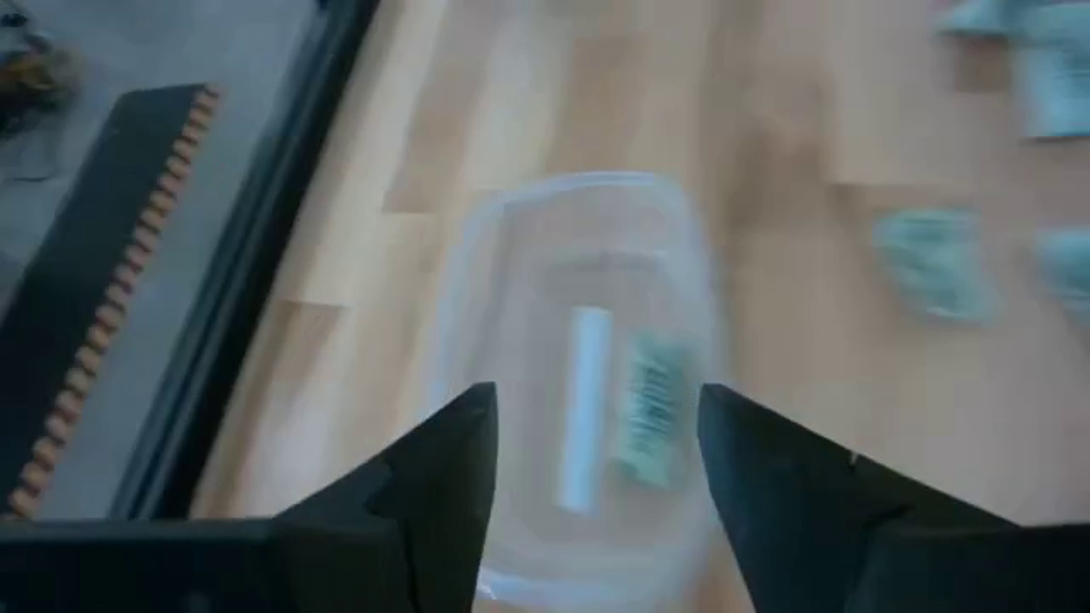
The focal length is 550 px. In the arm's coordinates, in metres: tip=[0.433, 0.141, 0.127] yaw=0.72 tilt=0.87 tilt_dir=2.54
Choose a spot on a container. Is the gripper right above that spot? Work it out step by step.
Container: pixel (576, 271)
Spot straight below the gripper: (663, 496)
Gap right in the picture ≈ -0.028 m
Gap up in the picture ≈ 0.096 m
Picture right, in the arm's axes = (cos(yaw), sin(yaw)) = (cos(0.72), sin(0.72)) = (0.752, 0.659)
Picture up, in the arm's axes = (-sin(yaw), cos(yaw)) = (-0.659, 0.752)
Move = gap right × picture right + gap up × picture up = -0.028 × (0.752, 0.659) + 0.096 × (-0.659, 0.752) = (-0.084, 0.054) m
Target = tip + move = (0.433, 0.141) + (-0.084, 0.054) = (0.349, 0.195) m
Length of the move = √((-0.084)² + 0.054²) = 0.100 m
Lined up (within 0.02 m)? 0.100 ≥ 0.02, so no
